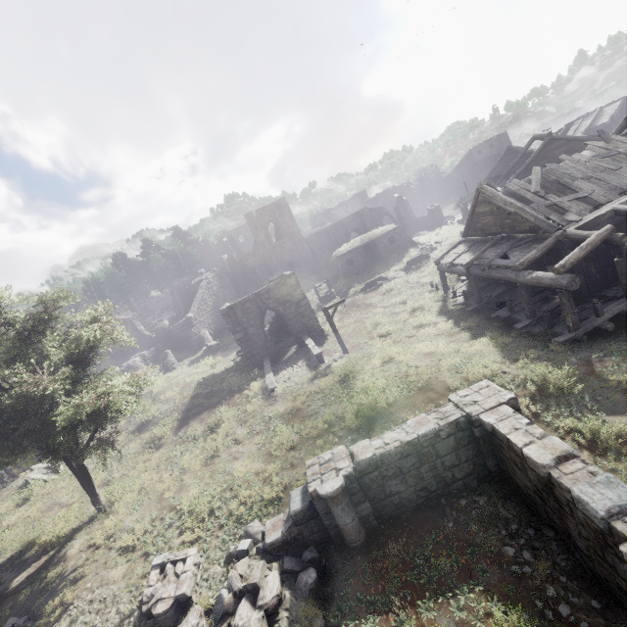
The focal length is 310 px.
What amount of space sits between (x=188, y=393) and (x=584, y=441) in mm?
20369

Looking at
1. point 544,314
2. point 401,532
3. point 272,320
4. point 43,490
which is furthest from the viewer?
point 272,320

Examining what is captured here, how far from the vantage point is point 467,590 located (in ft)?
21.8

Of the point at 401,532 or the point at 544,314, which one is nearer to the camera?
the point at 401,532

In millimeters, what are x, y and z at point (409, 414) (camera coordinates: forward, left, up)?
(12195, -3716, -3944)

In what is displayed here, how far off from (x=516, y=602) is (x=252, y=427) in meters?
11.5

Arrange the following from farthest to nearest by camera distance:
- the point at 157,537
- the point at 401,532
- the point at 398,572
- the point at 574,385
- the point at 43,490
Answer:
the point at 43,490 > the point at 157,537 > the point at 574,385 > the point at 401,532 > the point at 398,572

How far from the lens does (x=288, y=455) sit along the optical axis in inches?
508

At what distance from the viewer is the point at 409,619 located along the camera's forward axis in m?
6.55

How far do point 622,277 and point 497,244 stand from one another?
21.8 ft

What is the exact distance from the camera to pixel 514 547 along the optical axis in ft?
23.3

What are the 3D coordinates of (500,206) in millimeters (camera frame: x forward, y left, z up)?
(16781, -9990, 5742)

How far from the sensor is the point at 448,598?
664 centimetres

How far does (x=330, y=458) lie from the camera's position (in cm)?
906

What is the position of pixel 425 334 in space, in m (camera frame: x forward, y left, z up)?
(18.41, -6.59, -1.24)

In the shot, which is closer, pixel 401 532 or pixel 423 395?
pixel 401 532

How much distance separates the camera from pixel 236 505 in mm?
11258

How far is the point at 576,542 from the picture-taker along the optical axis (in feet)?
20.4

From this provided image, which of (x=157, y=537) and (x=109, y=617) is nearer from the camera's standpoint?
(x=109, y=617)

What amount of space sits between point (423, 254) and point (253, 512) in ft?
96.0

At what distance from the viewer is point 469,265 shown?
18.4 meters

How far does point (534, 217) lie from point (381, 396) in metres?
11.5

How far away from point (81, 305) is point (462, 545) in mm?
58242
